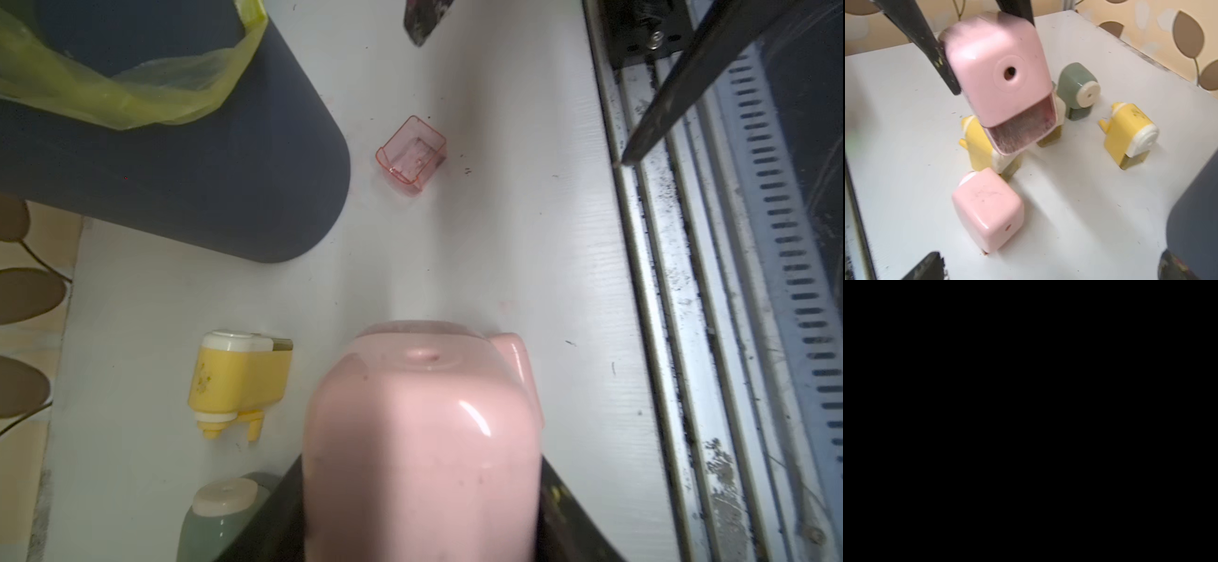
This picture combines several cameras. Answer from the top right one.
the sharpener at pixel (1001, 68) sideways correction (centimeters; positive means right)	-3.0
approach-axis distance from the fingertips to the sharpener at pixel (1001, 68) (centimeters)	7.1
